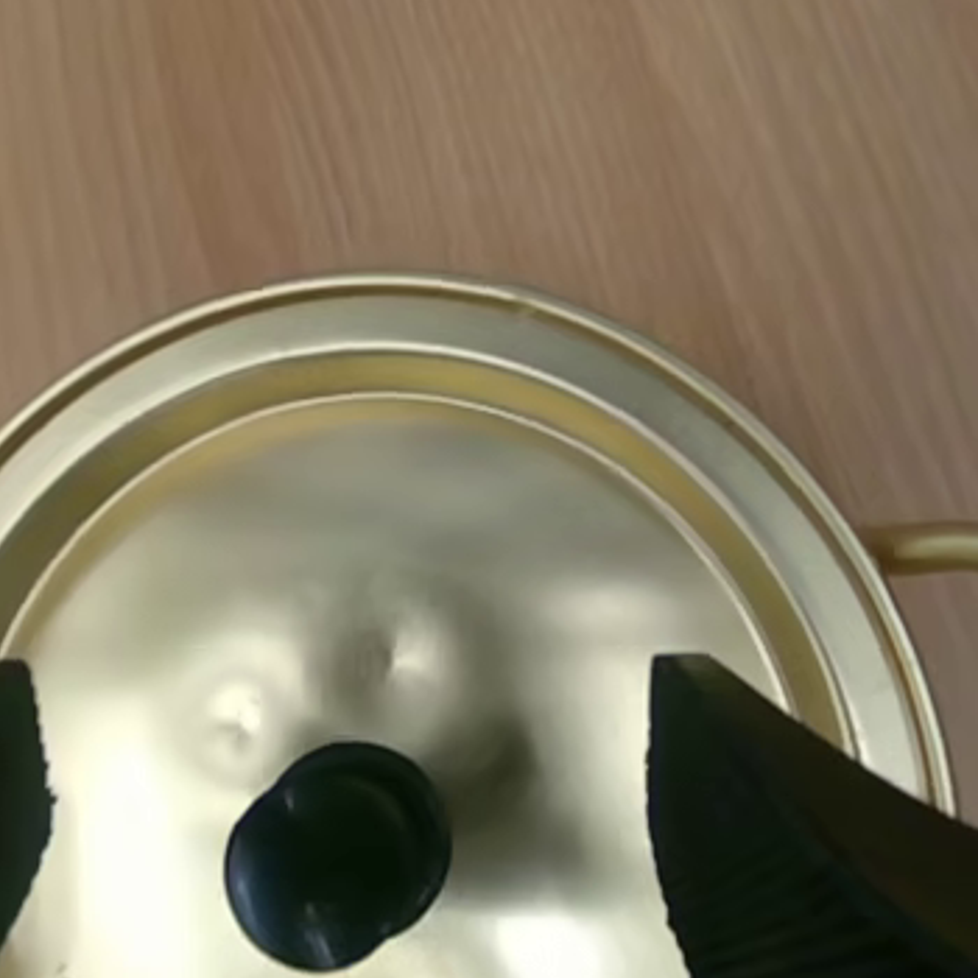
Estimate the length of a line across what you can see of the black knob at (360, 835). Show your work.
Real span ~ 3.2 cm
Endpoints: (253, 943), (423, 773)
Span in the image = sqrt((423 - 253)**2 + (943 - 773)**2) = 240 px
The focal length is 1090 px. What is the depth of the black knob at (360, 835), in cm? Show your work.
Depth = focal length * real span / span in the image = 1090 * 3.2 / 240 = 14.5 cm
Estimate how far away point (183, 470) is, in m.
0.187
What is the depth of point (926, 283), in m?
0.240
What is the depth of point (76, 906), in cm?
17.5
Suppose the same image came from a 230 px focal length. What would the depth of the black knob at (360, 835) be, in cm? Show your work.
Depth = focal length * real span / span in the image = 230 * 3.2 / 240 = 3.1 cm
